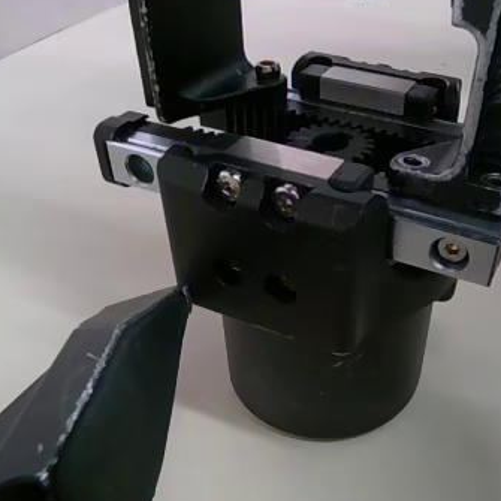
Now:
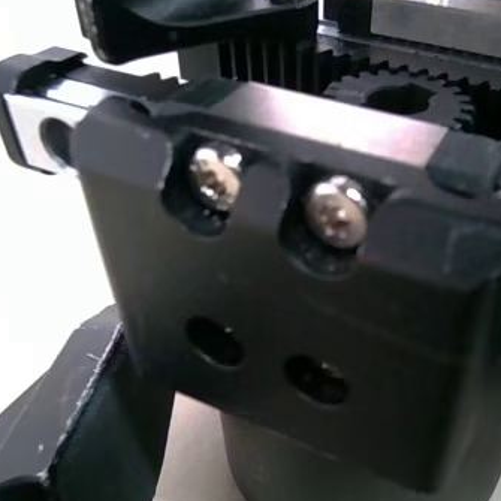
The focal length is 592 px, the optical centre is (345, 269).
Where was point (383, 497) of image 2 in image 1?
[327, 382]
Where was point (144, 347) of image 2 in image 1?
[186, 279]
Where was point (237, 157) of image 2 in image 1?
[239, 175]
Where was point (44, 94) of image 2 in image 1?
[127, 140]
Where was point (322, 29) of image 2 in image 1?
[290, 95]
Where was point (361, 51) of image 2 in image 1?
[312, 111]
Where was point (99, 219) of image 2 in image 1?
[164, 207]
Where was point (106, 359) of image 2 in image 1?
on the gripper
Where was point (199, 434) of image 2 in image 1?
[212, 365]
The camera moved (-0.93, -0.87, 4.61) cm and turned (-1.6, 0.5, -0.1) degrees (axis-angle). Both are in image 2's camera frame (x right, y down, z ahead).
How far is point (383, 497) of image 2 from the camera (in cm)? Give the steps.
Same point in image 1: (327, 382)
Lens distortion: small
With the camera's turn undone = (327, 382) rotated by (1.6, -0.5, 0.1) degrees = (322, 365)
Parallax in y = 365 - 497 = -132 px
Pixels from centre = 365 - 269 = 96 px
Depth = (focal length * move down - pixels from centre * move ahead) / parallax = (592 * (-0.87) - 96 * 4.61) / (-132) = (-515.04 - 442.56) / (-132) = -957.6 / (-132) = 7.3 cm
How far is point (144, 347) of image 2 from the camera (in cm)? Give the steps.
Same point in image 1: (186, 279)
Lens distortion: small
With the camera's turn undone = (186, 279) rotated by (1.6, -0.5, 0.1) degrees = (180, 262)
Parallax in y = 262 - 347 = -85 px
Pixels from centre = 262 - 269 = -7 px
Depth = (focal length * move down - pixels from centre * move ahead) / parallax = (592 * (-0.87) - (-7) * 4.61) / (-85) = (-515.04 - (-32.27)) / (-85) = -482.77 / (-85) = 5.7 cm
